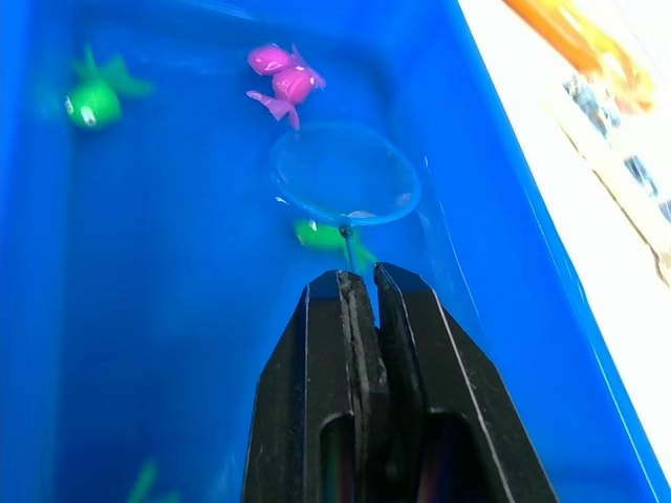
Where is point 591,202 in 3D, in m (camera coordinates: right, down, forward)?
(0.195, -0.036, 0.311)

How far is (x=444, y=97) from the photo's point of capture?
0.20 meters

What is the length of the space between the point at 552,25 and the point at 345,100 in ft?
0.97

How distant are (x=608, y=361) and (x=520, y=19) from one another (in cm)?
38.5

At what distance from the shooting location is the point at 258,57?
19.1cm

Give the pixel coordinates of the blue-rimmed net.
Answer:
[345, 176]

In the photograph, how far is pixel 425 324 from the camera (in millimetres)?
68

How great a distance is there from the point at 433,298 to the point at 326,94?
169 millimetres

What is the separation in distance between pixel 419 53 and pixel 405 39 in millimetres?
13

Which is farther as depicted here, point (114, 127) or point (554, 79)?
point (554, 79)

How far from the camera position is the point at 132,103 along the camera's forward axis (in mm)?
162

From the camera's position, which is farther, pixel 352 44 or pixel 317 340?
pixel 352 44

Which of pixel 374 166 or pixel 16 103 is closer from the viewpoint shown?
pixel 16 103

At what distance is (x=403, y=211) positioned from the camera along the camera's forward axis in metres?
0.18

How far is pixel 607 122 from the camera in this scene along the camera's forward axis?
0.36m

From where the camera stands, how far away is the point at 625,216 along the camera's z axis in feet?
1.05

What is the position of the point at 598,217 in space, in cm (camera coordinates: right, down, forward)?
(19.7, -2.4, 30.6)

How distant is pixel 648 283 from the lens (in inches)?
11.63
